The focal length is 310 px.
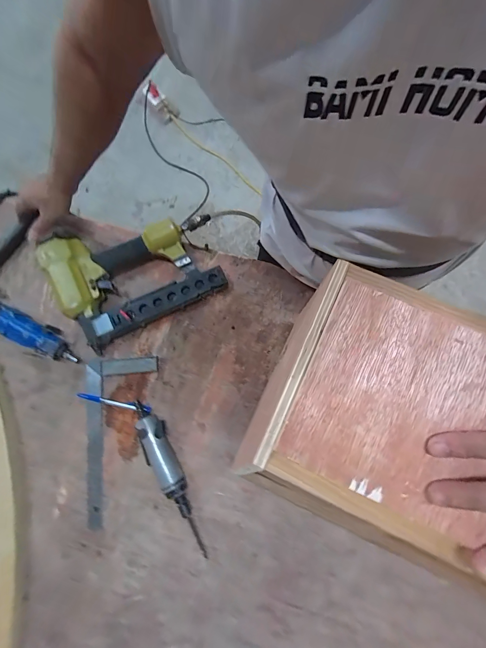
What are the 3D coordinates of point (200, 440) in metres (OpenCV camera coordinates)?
(-0.077, 0.213, 0.562)

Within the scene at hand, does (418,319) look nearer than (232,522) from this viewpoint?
Yes

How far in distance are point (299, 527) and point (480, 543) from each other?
363 mm

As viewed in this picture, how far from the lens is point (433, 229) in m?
0.27

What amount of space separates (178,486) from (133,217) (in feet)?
4.22

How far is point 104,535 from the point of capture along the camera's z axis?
539 mm

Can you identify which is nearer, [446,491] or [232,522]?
[446,491]

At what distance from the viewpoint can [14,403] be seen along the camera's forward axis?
1.877ft

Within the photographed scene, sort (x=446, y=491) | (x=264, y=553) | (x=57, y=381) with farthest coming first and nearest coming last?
(x=57, y=381) > (x=264, y=553) > (x=446, y=491)

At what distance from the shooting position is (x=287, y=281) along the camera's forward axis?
613mm

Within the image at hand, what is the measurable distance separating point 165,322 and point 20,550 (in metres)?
0.46

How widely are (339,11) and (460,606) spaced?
77.7 centimetres

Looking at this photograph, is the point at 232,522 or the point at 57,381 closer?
the point at 232,522

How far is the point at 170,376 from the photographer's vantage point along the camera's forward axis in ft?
1.93

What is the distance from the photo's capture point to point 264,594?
51.5cm

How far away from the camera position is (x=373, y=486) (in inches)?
9.52

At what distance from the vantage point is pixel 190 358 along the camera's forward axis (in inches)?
23.38

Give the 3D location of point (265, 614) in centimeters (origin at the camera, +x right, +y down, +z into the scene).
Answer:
(3.7, 48.0, 50.9)

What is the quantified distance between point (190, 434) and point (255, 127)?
1.615 feet

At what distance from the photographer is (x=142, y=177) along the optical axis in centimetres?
148.2

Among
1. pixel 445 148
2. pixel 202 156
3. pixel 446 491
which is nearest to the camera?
pixel 445 148

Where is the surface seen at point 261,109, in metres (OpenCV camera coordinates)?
(0.014, -0.159, 0.229)

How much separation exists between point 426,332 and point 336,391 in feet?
0.29
